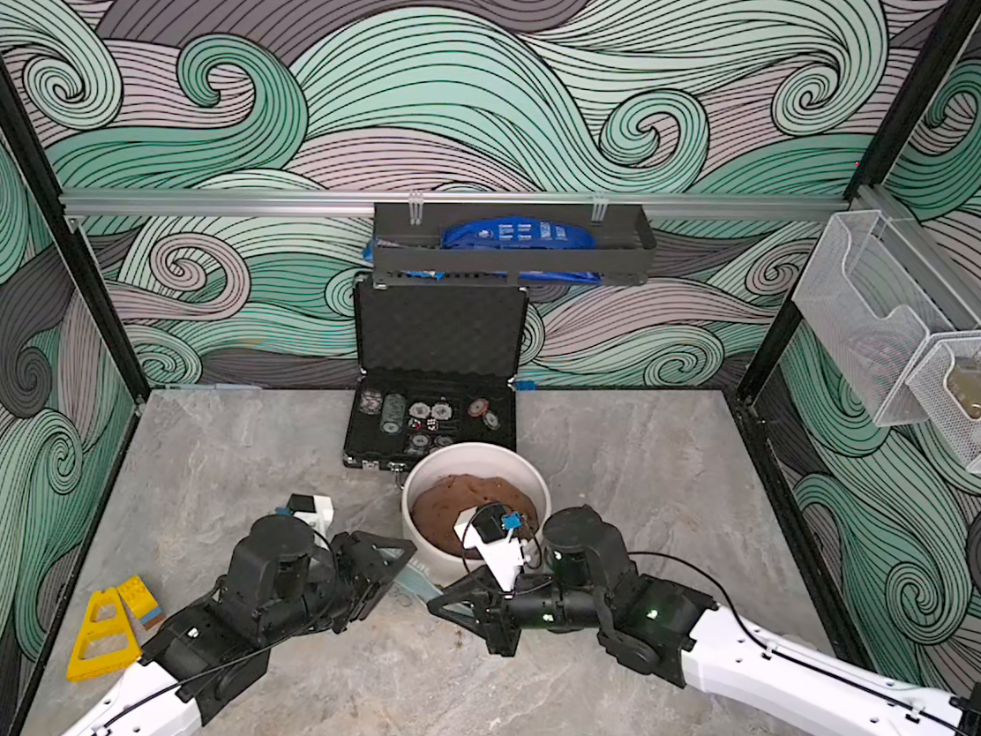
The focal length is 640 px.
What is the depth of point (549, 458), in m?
1.14
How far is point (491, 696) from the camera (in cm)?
86.5
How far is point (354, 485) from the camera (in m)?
1.10
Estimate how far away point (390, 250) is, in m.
0.93
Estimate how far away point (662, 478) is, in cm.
110.9
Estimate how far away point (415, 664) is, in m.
0.89
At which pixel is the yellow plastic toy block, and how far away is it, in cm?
(111, 613), 93.2 cm
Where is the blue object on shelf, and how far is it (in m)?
(464, 236), 0.947 m
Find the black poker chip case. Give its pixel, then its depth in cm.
(457, 348), 115.2 cm
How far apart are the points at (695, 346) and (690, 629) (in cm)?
79.6
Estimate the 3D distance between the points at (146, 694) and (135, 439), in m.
0.76
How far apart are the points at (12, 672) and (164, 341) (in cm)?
59.5
